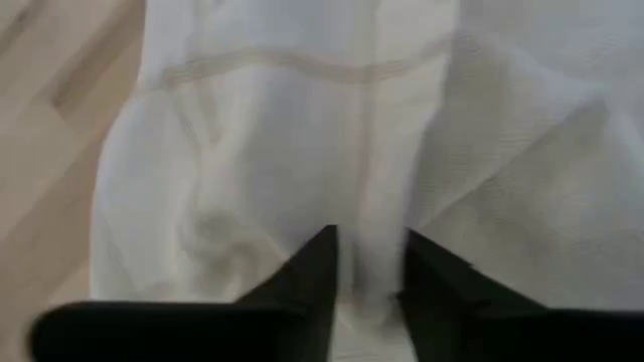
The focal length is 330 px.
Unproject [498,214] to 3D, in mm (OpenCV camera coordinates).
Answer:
(65, 11, 121)

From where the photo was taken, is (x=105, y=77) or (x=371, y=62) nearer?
(x=371, y=62)

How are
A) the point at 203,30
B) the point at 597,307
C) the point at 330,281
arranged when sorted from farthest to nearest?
the point at 203,30, the point at 597,307, the point at 330,281

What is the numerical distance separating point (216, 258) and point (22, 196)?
0.411 feet

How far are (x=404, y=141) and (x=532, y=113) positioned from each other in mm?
47

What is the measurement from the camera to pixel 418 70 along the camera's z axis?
12.5cm

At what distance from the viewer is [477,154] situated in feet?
0.397

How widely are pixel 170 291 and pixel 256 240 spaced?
52mm

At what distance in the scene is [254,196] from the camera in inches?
4.98

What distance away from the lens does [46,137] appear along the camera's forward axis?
0.171m

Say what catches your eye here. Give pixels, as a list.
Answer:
- towel [367, 226]

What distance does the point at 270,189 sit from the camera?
0.418ft

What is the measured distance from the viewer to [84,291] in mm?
163

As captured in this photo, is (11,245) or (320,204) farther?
(11,245)

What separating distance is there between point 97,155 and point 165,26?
74 millimetres

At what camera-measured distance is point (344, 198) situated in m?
0.126

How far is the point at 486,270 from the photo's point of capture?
0.123 m

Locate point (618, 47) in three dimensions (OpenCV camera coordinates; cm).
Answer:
(11.0, -5.1, 12.1)
